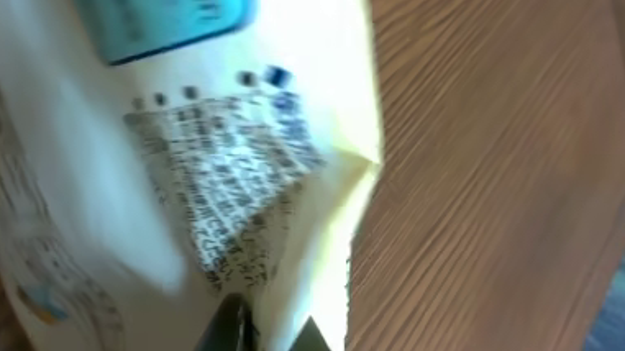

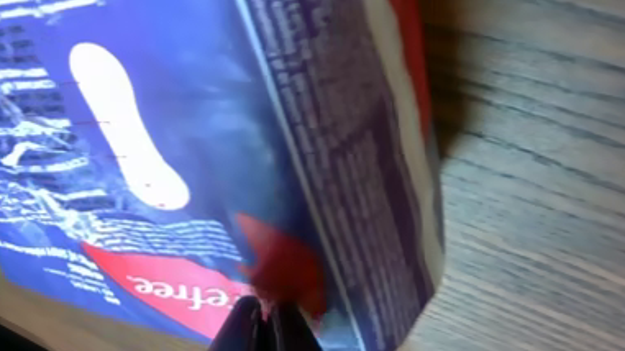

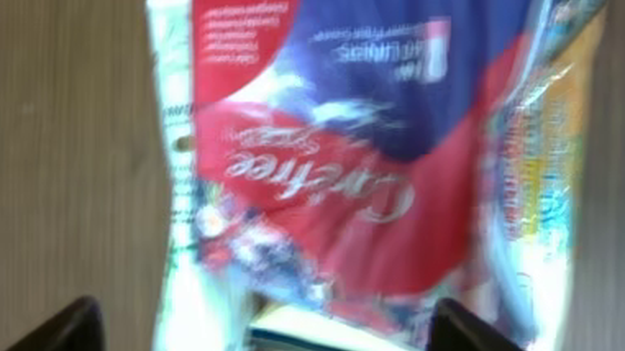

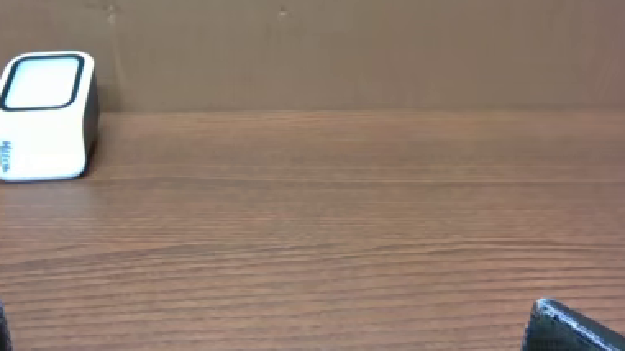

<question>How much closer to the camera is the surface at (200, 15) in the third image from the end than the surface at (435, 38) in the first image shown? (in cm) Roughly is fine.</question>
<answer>25 cm.</answer>
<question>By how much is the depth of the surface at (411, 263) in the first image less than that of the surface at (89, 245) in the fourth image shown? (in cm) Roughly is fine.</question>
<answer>8 cm.</answer>
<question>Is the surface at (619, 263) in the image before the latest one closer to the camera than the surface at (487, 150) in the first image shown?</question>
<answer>Yes.</answer>
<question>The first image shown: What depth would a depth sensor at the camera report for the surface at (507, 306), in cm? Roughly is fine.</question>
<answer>41 cm.</answer>
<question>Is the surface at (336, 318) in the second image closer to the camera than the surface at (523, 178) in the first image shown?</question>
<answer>Yes.</answer>
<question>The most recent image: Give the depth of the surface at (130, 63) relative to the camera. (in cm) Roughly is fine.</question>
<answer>59 cm.</answer>
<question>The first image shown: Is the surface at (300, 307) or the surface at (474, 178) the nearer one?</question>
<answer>The surface at (300, 307).</answer>
